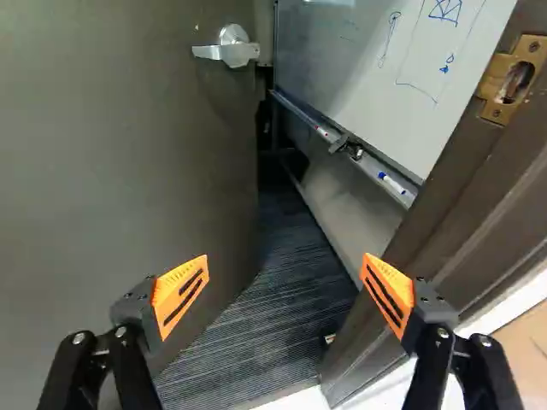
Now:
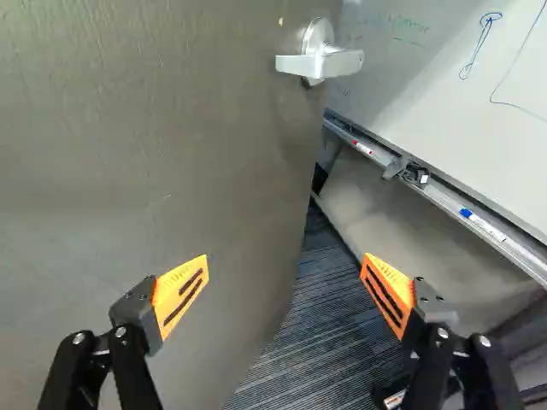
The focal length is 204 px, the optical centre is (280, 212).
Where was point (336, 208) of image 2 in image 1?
[314, 193]
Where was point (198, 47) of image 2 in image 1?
[137, 45]
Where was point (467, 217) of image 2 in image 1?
[382, 179]
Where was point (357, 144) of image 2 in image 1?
[318, 129]
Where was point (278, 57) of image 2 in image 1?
[193, 47]
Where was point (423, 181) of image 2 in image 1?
[358, 154]
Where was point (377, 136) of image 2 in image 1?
[330, 119]
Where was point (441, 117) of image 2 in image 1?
[369, 100]
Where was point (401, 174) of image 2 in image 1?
[343, 149]
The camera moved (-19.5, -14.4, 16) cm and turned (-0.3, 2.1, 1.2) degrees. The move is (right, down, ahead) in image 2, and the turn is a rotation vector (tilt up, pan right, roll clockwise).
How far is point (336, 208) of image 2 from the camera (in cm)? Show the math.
In image 1: (314, 193)
Lens distortion: small
Corrected for the turn = (314, 193) rotated by (0.3, -2.1, -1.2) degrees = (306, 191)
Parallax in x = 306 - 336 = -30 px
Pixels from centre = 306 - 280 = 26 px
Depth = (focal length × move right - pixels from centre × move ahead) / parallax = (204 × (-19.5) - 26 × 16) / (-30) = (-3978 - 416) / (-30) = -4394 / (-30) = 146.5 cm
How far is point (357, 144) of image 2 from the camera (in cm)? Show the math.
In image 1: (318, 129)
Lens distortion: small
Corrected for the turn = (318, 129) rotated by (0.3, -2.1, -1.2) degrees = (309, 128)
Parallax in x = 309 - 357 = -48 px
Pixels from centre = 309 - 280 = 29 px
Depth = (focal length × move right - pixels from centre × move ahead) / parallax = (204 × (-19.5) - 29 × 16) / (-48) = (-3978 - 464) / (-48) = -4442 / (-48) = 92.5 cm
